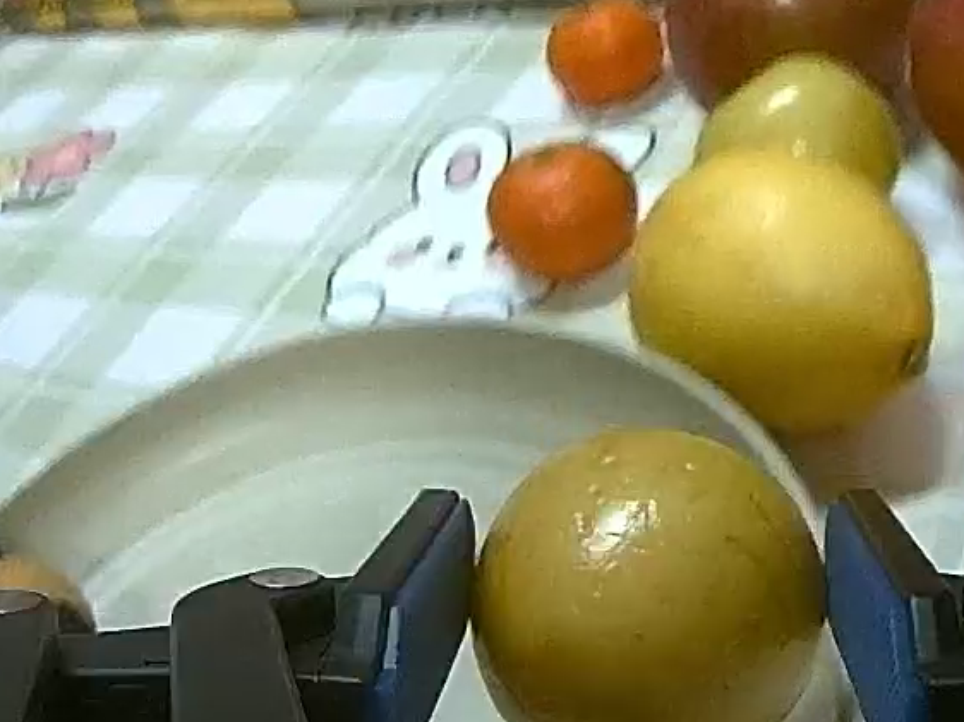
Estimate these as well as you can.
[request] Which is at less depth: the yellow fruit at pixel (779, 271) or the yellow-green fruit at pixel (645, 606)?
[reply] The yellow-green fruit is closest.
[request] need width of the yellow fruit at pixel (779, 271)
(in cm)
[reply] Best guess: 6 centimetres.
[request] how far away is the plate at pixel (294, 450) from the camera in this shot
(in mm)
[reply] About 279 millimetres.
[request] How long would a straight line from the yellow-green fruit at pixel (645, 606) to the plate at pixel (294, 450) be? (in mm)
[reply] Best guess: 174 millimetres.
